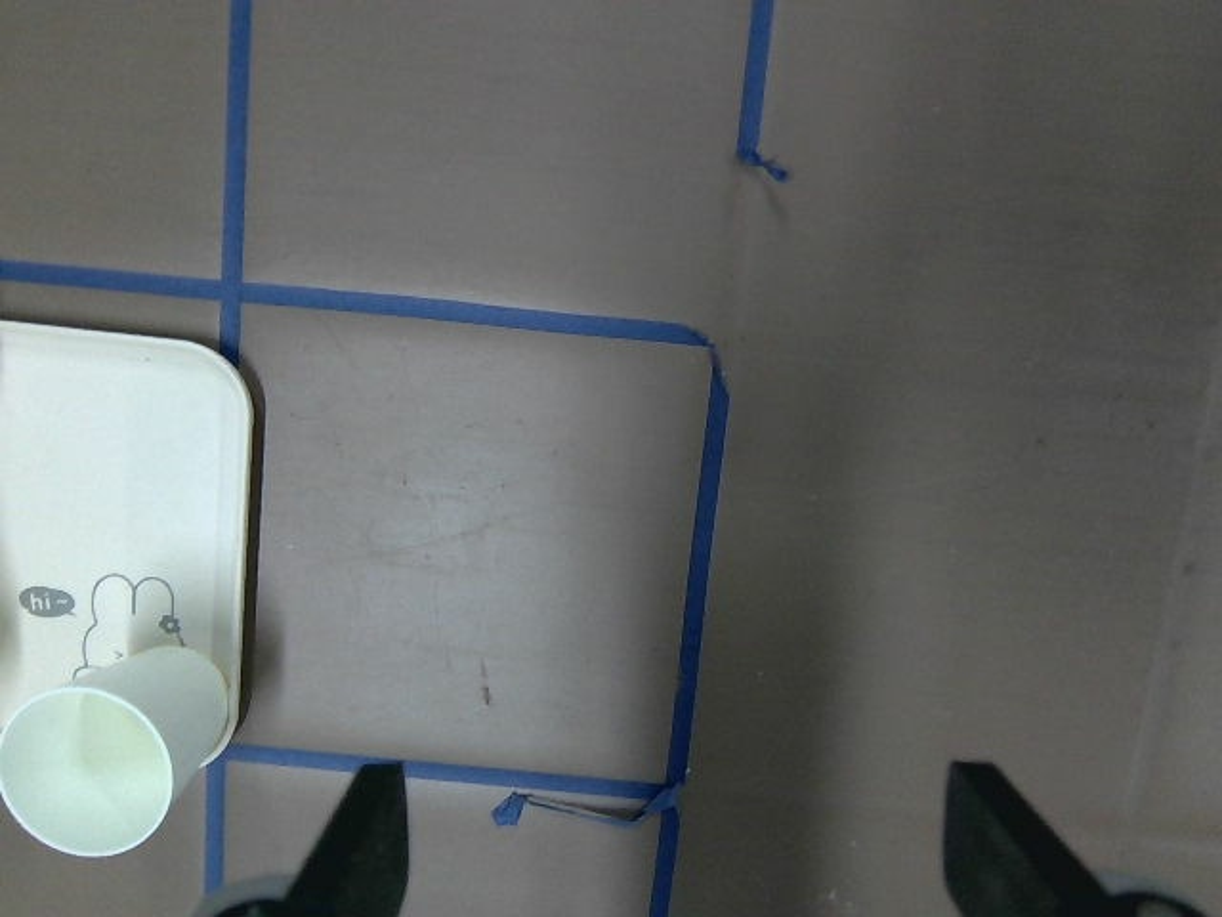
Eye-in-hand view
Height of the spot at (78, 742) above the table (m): 0.037
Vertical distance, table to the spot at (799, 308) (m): 0.000
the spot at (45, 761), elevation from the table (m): 0.059
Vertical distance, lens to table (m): 0.435
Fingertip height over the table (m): 0.285
